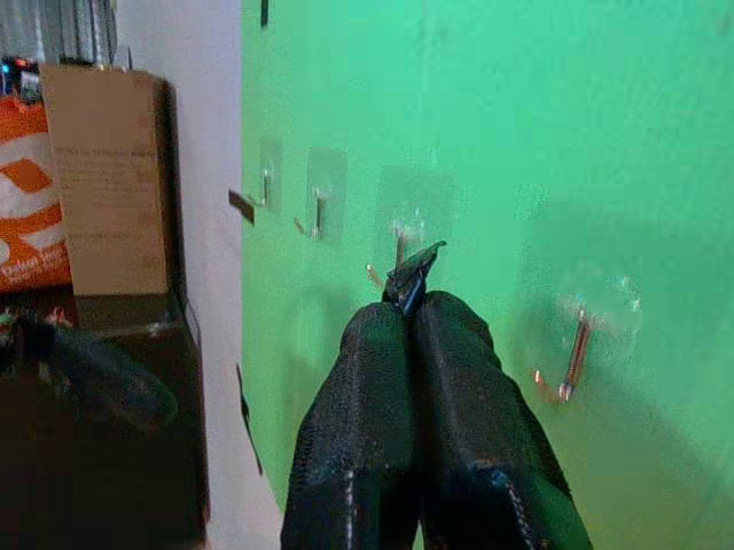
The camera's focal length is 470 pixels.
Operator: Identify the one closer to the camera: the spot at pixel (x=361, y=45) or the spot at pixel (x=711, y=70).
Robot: the spot at pixel (x=711, y=70)
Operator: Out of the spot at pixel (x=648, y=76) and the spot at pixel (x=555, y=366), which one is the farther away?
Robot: the spot at pixel (x=555, y=366)
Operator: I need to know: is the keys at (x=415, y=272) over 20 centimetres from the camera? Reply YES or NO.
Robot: NO
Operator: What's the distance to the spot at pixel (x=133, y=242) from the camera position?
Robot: 84.4 centimetres
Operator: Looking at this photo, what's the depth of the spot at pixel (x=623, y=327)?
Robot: 11.7 centimetres
